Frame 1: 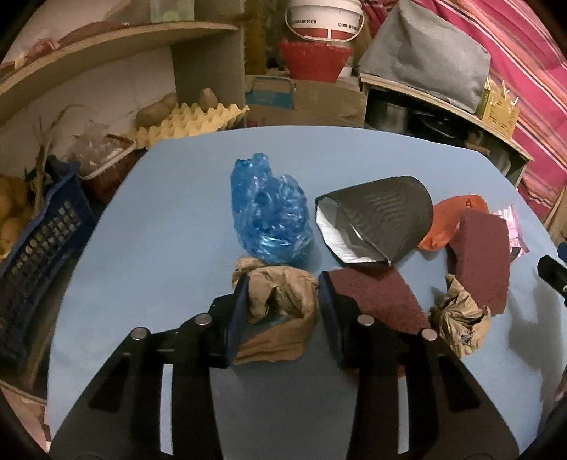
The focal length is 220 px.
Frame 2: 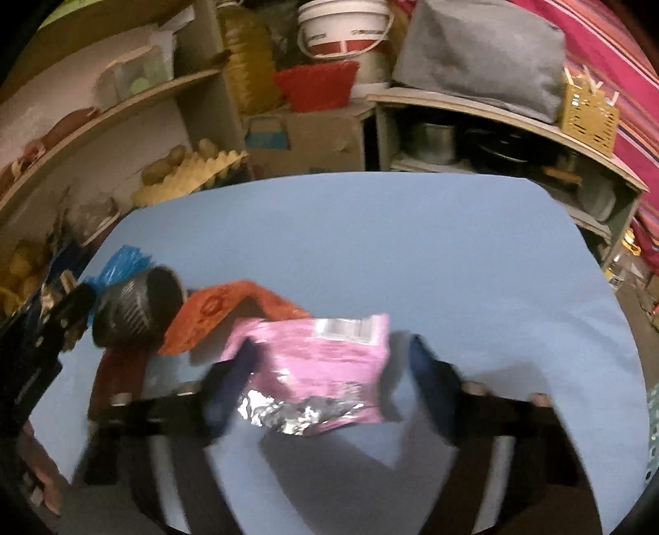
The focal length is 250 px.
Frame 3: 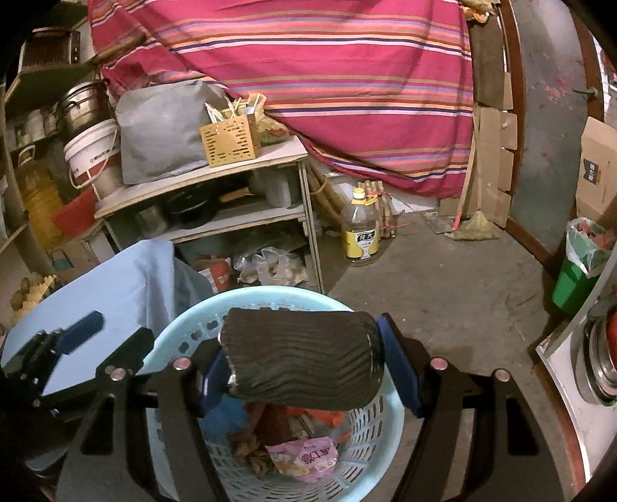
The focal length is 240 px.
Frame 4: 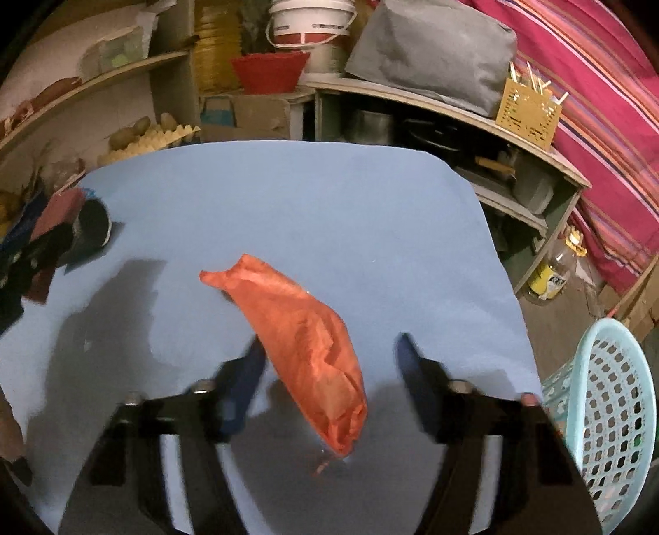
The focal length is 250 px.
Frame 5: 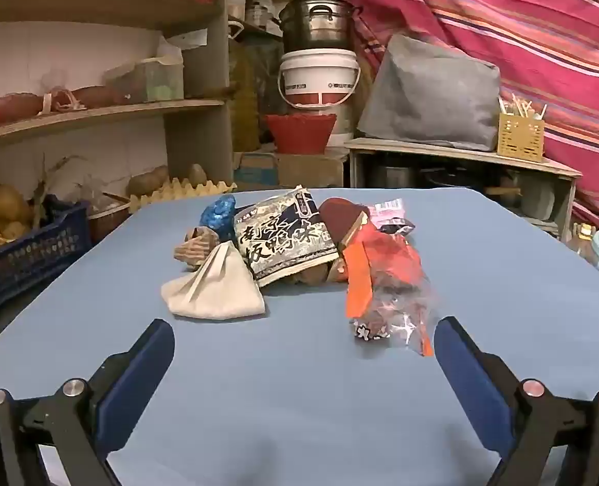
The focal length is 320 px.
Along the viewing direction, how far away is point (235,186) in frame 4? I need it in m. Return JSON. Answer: {"result_m": 0.260}
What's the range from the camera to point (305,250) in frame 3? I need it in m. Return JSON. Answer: {"result_m": 1.016}
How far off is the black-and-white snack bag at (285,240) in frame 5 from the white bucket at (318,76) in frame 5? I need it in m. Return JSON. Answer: {"result_m": 0.928}
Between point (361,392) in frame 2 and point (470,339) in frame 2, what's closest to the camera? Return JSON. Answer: {"result": "point (361,392) in frame 2"}
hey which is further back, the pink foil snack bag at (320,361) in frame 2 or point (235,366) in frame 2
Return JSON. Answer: {"result": "pink foil snack bag at (320,361) in frame 2"}
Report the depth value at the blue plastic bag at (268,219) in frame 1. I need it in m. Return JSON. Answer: {"result_m": 0.117}
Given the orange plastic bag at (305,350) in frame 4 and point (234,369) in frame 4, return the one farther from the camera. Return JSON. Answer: {"result": "orange plastic bag at (305,350) in frame 4"}
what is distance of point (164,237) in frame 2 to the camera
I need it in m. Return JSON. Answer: {"result_m": 0.278}
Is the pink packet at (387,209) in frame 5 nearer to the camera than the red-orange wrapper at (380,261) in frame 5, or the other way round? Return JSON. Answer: {"result": "red-orange wrapper"}
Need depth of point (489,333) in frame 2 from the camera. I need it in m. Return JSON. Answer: {"result_m": 0.145}
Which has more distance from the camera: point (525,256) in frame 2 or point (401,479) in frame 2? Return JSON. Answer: {"result": "point (525,256) in frame 2"}
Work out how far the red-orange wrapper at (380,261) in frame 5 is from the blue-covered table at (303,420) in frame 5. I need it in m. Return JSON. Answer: {"result_m": 0.168}
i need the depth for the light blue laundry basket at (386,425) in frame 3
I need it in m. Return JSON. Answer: {"result_m": 0.142}
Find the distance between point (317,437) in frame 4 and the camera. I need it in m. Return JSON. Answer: {"result_m": 0.111}
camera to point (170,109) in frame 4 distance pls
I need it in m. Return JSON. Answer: {"result_m": 0.594}
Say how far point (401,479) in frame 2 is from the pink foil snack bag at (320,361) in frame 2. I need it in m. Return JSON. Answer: {"result_m": 0.082}
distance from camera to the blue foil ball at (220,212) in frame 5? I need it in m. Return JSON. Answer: {"result_m": 0.379}
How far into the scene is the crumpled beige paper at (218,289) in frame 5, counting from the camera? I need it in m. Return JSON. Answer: {"result_m": 0.281}
